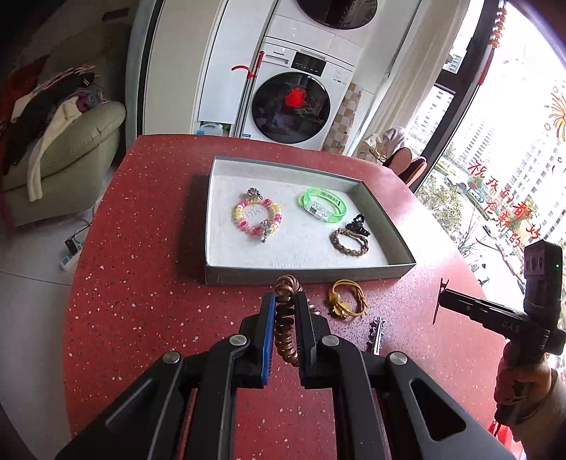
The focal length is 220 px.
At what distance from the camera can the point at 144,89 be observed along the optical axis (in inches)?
25.72

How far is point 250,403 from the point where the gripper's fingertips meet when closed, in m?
0.108

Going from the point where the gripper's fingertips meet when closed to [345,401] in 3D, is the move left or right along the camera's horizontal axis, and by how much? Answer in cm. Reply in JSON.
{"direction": "right", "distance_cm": 1.8}

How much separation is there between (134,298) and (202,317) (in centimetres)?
7.4

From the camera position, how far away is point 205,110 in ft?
3.578

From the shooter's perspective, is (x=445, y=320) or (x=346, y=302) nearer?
(x=346, y=302)

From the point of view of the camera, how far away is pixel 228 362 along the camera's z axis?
0.067m

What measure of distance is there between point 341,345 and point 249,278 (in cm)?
14.8

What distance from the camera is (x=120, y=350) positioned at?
0.449 feet

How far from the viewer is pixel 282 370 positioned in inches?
6.93

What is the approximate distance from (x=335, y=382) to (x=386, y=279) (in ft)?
0.887

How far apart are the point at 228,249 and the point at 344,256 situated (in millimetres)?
156

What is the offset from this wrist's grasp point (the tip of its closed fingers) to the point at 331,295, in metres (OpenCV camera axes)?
(0.053, 0.027, 0.110)

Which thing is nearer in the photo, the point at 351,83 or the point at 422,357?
the point at 422,357

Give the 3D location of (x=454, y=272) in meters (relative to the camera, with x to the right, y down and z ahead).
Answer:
(0.380, 0.069, 0.380)

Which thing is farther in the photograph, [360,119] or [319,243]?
[360,119]

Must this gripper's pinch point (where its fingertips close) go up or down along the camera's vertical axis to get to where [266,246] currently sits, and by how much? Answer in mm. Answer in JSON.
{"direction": "up", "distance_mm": 29}

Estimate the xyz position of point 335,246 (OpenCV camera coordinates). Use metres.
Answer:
(0.071, 0.007, 0.303)

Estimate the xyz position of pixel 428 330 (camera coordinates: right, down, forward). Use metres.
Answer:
(0.213, 0.131, 0.255)

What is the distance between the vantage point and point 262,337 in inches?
3.22

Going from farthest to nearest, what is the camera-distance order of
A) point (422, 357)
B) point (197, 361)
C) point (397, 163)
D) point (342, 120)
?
point (342, 120)
point (397, 163)
point (422, 357)
point (197, 361)

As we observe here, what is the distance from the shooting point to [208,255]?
0.232 metres

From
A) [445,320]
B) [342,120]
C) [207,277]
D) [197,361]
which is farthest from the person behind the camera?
[342,120]

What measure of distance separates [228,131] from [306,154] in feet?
3.224

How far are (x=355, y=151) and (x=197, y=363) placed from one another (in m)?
1.411

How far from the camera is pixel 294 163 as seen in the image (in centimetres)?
45.4

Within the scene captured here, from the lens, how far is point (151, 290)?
187 millimetres
